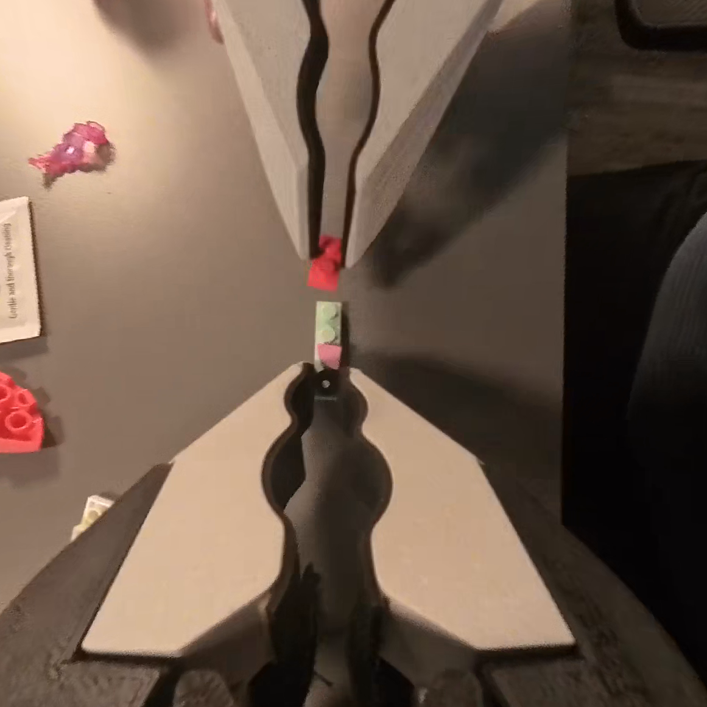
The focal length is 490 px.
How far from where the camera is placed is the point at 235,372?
0.511 feet

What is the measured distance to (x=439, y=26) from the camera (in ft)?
0.37

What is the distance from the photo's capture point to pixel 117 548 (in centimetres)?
7.3

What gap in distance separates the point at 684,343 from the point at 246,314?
189 mm

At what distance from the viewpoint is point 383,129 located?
0.12m

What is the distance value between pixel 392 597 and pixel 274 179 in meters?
0.10

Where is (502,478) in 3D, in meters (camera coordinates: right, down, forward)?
(0.028, 0.024, 0.092)

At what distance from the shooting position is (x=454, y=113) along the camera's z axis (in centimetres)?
19.6

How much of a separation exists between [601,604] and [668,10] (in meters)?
0.37

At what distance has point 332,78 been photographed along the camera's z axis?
0.20m

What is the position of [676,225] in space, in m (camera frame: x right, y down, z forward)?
(0.168, -0.064, 0.276)

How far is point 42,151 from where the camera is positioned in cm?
18.5

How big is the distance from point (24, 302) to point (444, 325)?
0.452 ft

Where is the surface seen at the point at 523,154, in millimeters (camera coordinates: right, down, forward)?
(60, -68, 190)

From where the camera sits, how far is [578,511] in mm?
229

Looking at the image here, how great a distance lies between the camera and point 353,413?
0.12 metres
